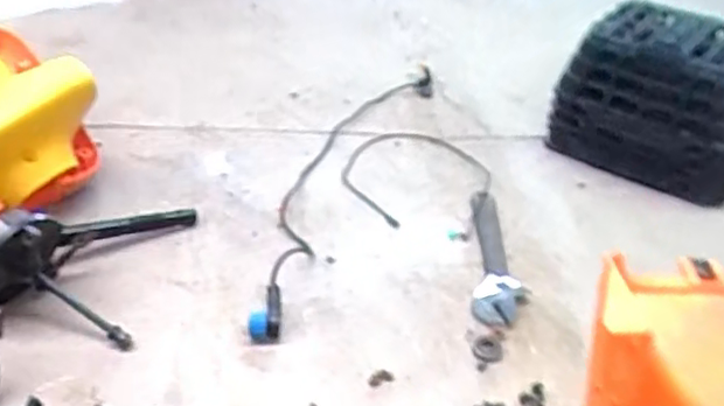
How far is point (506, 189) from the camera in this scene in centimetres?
115.8

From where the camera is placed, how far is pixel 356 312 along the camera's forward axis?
89.6 centimetres

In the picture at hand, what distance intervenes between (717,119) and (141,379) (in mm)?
902

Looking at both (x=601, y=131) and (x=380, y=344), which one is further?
(x=601, y=131)

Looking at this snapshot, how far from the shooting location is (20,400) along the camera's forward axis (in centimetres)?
74.2

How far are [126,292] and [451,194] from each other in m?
0.50

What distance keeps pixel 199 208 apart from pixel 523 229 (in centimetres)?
48.0

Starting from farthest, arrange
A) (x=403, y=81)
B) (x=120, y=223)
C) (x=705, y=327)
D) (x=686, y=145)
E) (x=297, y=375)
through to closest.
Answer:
(x=403, y=81)
(x=686, y=145)
(x=120, y=223)
(x=297, y=375)
(x=705, y=327)

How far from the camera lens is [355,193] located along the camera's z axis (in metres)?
1.13

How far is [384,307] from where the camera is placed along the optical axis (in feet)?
2.95

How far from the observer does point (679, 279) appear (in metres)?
0.39

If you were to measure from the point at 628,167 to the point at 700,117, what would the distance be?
137mm

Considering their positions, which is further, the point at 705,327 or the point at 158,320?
the point at 158,320

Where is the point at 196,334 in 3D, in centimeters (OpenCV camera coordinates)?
(-19.7, 15.7, 87.2)

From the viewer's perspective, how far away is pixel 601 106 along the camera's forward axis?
1193 mm

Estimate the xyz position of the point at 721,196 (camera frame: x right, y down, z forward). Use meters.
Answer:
(0.593, -0.011, 1.209)

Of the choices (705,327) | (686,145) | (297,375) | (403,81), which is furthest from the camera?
(403,81)

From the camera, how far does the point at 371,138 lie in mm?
1274

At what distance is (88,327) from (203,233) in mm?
222

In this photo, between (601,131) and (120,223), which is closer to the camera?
(120,223)

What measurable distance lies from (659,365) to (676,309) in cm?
7.0

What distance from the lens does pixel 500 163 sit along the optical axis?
4.057 feet

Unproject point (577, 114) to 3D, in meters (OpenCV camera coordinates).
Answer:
(0.357, -0.146, 1.212)
